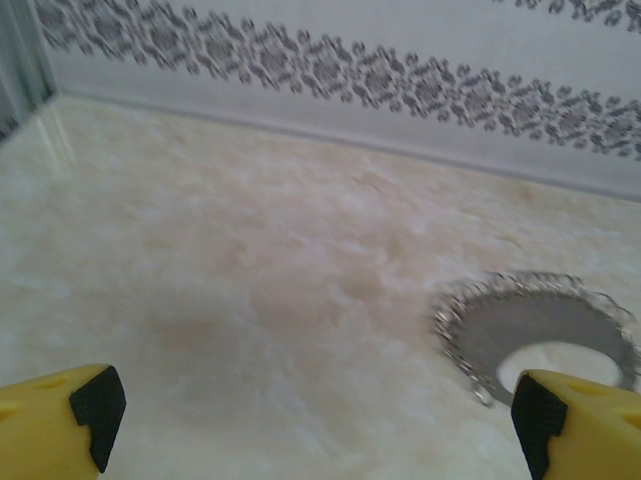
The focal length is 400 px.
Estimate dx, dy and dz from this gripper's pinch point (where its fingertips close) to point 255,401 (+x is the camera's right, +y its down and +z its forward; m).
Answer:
(-0.038, 0.069, 0.161)

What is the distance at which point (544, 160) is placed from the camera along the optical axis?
504 mm

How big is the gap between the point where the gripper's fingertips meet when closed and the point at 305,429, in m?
0.176

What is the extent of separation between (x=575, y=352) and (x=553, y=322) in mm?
29

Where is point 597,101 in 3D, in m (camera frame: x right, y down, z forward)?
(0.326, -0.163, 0.448)

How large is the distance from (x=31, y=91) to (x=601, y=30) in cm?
62.1

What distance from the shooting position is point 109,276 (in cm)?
29.9

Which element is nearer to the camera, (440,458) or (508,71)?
(440,458)

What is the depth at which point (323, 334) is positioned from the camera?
29.6 centimetres

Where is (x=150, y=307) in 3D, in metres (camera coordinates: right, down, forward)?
(-0.119, 0.047, 0.288)

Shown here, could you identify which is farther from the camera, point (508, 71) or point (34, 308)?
point (508, 71)

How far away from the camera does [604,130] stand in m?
0.472

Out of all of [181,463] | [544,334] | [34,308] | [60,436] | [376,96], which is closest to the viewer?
[60,436]

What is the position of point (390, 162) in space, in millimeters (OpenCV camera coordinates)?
(89, -95, 462)

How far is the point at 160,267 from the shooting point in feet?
1.025

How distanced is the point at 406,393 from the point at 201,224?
217 millimetres

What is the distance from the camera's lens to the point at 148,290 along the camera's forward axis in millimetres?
296

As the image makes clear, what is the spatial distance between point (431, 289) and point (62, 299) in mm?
289

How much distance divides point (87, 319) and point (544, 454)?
281 millimetres

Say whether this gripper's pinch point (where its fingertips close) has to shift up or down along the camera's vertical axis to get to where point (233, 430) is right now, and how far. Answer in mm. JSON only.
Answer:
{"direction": "down", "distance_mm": 81}

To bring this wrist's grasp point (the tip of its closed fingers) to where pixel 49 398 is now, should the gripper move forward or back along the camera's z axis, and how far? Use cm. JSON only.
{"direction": "back", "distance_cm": 2.0}

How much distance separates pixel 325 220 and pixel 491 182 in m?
0.227

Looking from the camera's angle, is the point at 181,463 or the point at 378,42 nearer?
the point at 181,463

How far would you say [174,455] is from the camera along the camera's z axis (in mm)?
227

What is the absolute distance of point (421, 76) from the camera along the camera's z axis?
44.0cm

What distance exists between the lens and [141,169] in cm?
38.4

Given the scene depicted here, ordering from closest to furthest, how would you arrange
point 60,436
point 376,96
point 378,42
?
point 60,436, point 378,42, point 376,96
